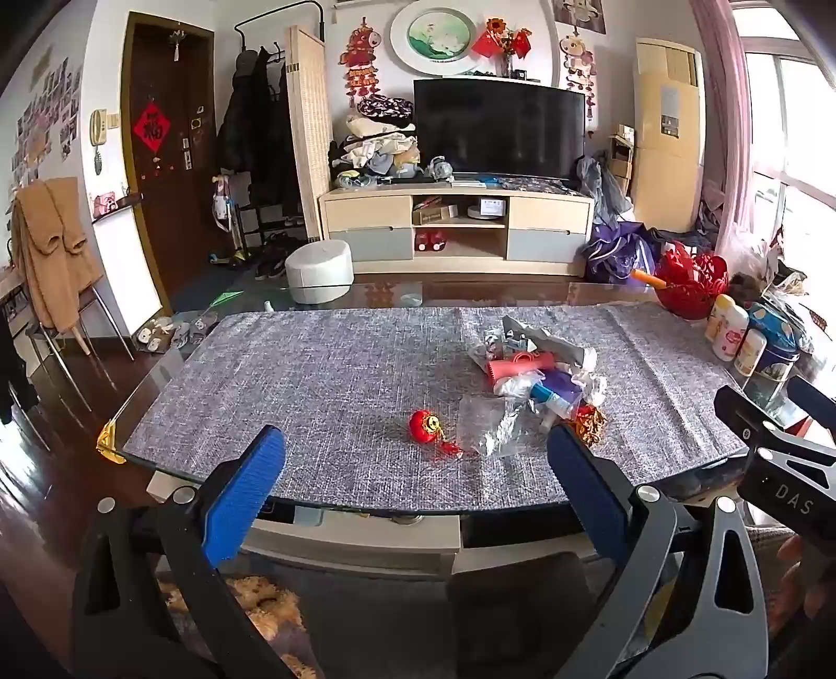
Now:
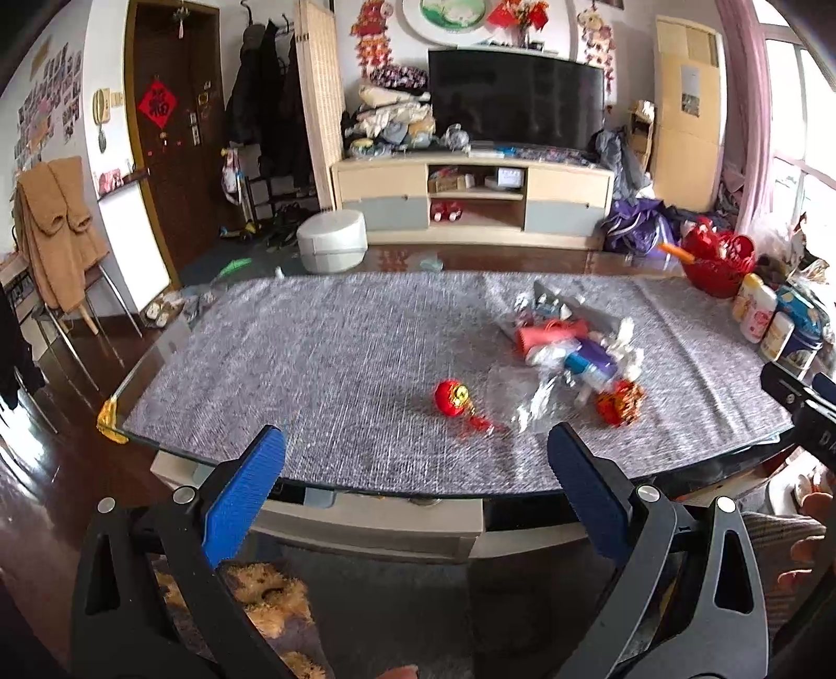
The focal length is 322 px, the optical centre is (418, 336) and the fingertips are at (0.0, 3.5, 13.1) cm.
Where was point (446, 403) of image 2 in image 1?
[420, 430]
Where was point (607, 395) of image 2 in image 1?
[569, 421]
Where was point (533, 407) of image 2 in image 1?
[499, 433]
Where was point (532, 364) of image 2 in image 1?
[499, 394]
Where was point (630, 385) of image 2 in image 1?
[592, 411]
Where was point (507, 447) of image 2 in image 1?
[475, 469]
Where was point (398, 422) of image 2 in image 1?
[377, 447]
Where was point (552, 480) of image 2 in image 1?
[516, 498]
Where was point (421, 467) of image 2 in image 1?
[397, 487]
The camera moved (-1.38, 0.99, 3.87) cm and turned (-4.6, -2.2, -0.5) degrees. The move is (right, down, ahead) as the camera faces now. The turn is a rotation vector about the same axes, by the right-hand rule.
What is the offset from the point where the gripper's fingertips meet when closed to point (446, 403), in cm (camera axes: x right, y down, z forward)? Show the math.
Same point in image 1: (420, 430)
Lens distortion: too large to triangulate
Depth: about 30.8 cm
Right of the camera = (x - centre x) * depth / focal length = (446 - 418) * 30.8 / 322 = 2.7 cm
Down from the camera = (y - centre y) * depth / focal length = (403 - 336) * 30.8 / 322 = 6.4 cm
From the fingertips = (right, down, depth) - fingertips = (2.7, 6.4, 30.8) - (0.0, 3.5, 13.1) = (2.7, 2.9, 17.7) cm
Is that point where the fingertips would close? no
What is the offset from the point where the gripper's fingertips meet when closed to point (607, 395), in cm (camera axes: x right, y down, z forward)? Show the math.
Same point in image 1: (569, 421)
Lens distortion: too large to triangulate
Depth: about 29.0 cm
Right of the camera: about 19.6 cm
Down from the camera: about 6.2 cm
From the fingertips = (right, down, depth) - fingertips = (19.6, 6.2, 29.0) - (0.0, 3.5, 13.1) = (19.6, 2.7, 15.9) cm
Is that point where the fingertips would close? no
